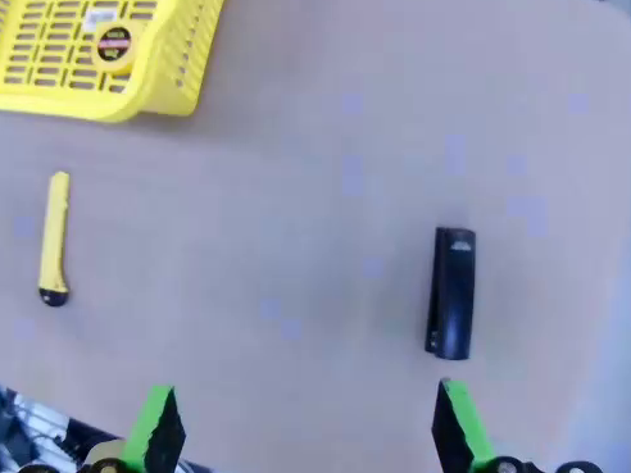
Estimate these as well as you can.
What is the true 3D distance from the spot at <186, 283> to the little yellow-and-black tape measure at pixel <113, 48>?
Answer: 256 mm.
Tell me the distance from the viewpoint to the spot at <517, 17>.
Answer: 388 mm.
Is the little yellow-and-black tape measure at pixel <113, 48> nearer to the camera than the spot at <157, 341>, or the other way round?
Answer: The little yellow-and-black tape measure at pixel <113, 48>.
Calculate the distance from the spot at <496, 419> to the spot at <517, 17>.
Answer: 395 mm.
What's the distance between the spot at <414, 383> and the spot at <534, 73>?
Answer: 320 mm.
Say the depth of the spot at <534, 73>.
Answer: 390 mm.
Distance of the spot at <198, 44> relative to the spot at <157, 341>?
Answer: 315 mm.
